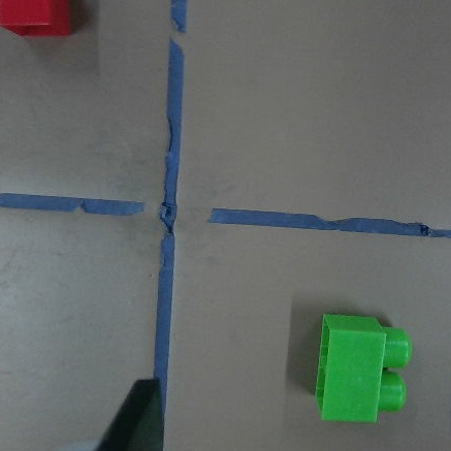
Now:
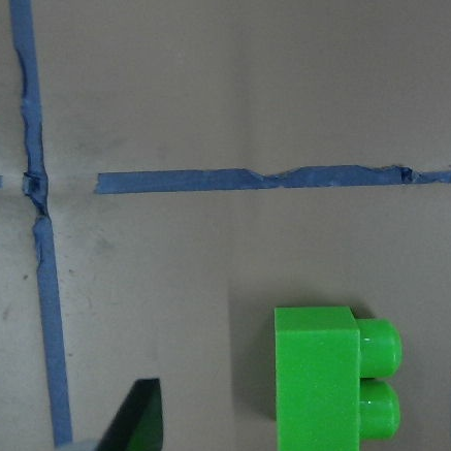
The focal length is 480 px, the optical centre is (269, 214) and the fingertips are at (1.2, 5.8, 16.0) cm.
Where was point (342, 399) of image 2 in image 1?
[369, 380]
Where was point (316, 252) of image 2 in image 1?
[356, 277]
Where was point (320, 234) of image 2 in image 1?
[361, 265]
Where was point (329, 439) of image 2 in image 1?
[358, 407]
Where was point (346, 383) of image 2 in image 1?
[373, 370]
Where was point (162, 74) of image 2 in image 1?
[267, 146]
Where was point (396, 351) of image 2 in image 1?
[408, 351]
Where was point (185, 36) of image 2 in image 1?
[286, 122]
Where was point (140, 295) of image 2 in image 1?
[230, 296]
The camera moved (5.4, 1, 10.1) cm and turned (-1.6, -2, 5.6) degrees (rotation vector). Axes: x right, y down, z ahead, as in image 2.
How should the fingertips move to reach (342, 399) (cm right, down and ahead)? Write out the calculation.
Same point in image 1: (369, 380)
Lens distortion: small
Without the rotation = (369, 380) rotated by (1.6, 2, -5.6) degrees = (401, 355)
Parallax in x = 401 - 342 = 59 px
Pixels from centre = 401 - 269 = 132 px
Depth = (focal length * move right - pixels from centre * move ahead) / parallax = (480 * 5.4 - 132 * 10.1) / 59 = (2592 - 1333.2) / 59 = 1258.8 / 59 = 21.3 cm
Right of the camera = (x - centre x) * depth / focal length = (342 - 269) * 21.3 / 480 = 3.2 cm
Down from the camera = (y - centre y) * depth / focal length = (399 - 214) * 21.3 / 480 = 8.2 cm
Offset = (right, down, depth) - fingertips = (3.2, 8.2, 21.3) - (1.2, 5.8, 16.0) = (2.0, 2.4, 5.3) cm
Would closing now pinch that exact spot? no
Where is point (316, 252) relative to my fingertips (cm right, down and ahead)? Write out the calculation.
Same point in image 1: (356, 277)
Lens distortion: small
Without the rotation = (356, 277) rotated by (1.6, 2, -5.6) degrees = (378, 254)
Parallax in x = 378 - 316 = 62 px
Pixels from centre = 378 - 269 = 109 px
Depth = (focal length * move right - pixels from centre * move ahead) / parallax = (480 * 5.4 - 109 * 10.1) / 62 = (2592 - 1100.9) / 62 = 1491.1 / 62 = 24.0 cm
Right of the camera = (x - centre x) * depth / focal length = (316 - 269) * 24.0 / 480 = 2.4 cm
Down from the camera = (y - centre y) * depth / focal length = (252 - 214) * 24.0 / 480 = 1.9 cm
Offset = (right, down, depth) - fingertips = (2.4, 1.9, 24.0) - (1.2, 5.8, 16.0) = (1.2, -3.9, 8.0) cm
Would closing now pinch that exact spot? no
